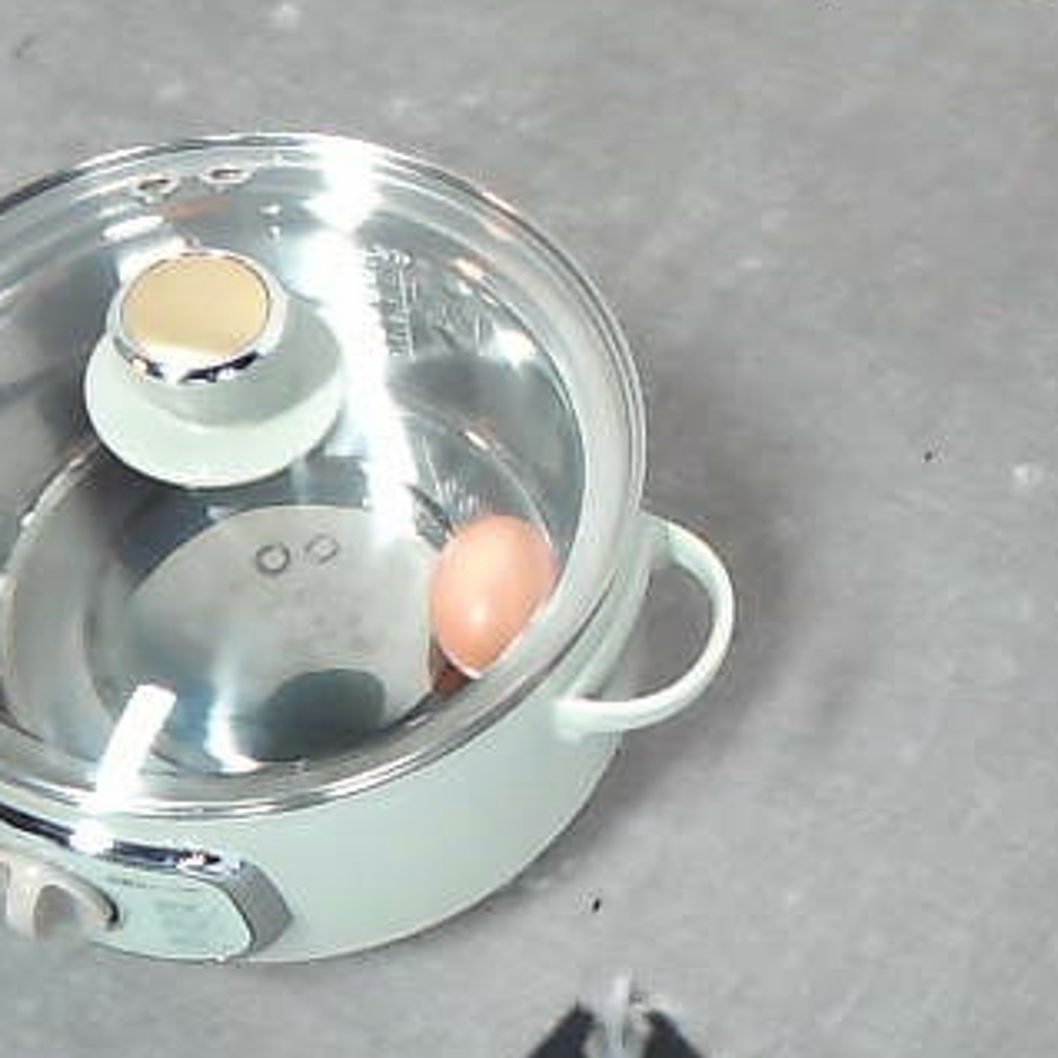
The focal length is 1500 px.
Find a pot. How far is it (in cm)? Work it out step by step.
Position in the image: (370, 860)
Edge pixels: (87, 164), (427, 930)
Size in pixels = sqrt((427 - 87)**2 + (930 - 164)**2) = 838 px
True size ~ 25.8 cm
Distance from the camera = focal length * true size / size in pixels = 1500 * 25.8 / 838 = 46.2 cm
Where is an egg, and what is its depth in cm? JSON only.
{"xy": [494, 583], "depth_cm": 47.6}
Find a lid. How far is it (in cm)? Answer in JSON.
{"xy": [221, 457], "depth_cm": 39.2}
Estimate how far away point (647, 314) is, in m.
0.64
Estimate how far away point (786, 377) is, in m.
0.62
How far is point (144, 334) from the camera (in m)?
0.38
